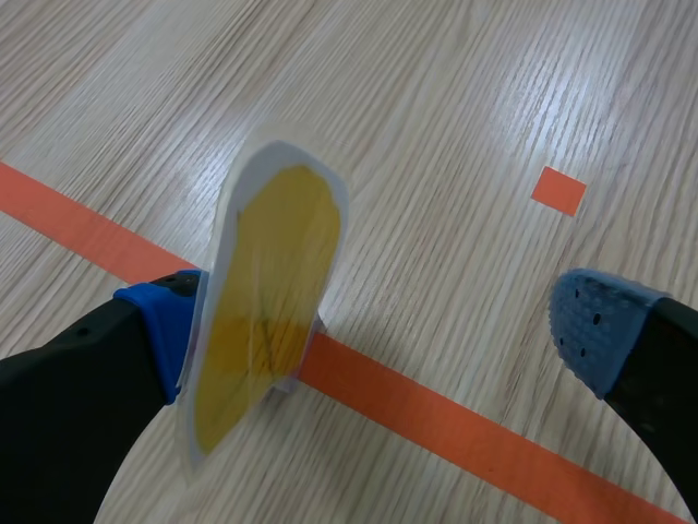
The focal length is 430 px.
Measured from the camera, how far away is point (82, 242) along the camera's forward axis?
19.3 centimetres

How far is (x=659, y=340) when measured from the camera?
76 millimetres

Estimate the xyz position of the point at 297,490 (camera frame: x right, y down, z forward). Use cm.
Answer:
(-2.0, 8.1, 15.6)

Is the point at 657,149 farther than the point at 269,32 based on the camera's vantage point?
No

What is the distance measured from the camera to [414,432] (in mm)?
160

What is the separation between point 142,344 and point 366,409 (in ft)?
0.329

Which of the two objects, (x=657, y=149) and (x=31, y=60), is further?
(x=31, y=60)

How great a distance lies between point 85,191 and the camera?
20.1cm

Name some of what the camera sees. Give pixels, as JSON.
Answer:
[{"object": "yellow leaf", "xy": [266, 295]}]

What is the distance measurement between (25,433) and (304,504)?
0.380ft

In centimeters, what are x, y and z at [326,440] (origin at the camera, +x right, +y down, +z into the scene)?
(-1.0, 6.4, 16.1)

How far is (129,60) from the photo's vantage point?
0.225m

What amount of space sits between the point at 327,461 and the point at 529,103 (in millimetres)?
184

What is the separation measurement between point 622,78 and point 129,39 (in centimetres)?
25.5

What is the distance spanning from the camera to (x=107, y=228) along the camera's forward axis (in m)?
0.194

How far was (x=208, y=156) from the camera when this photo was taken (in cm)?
20.4

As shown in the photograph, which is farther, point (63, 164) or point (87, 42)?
point (87, 42)

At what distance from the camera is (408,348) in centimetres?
17.1
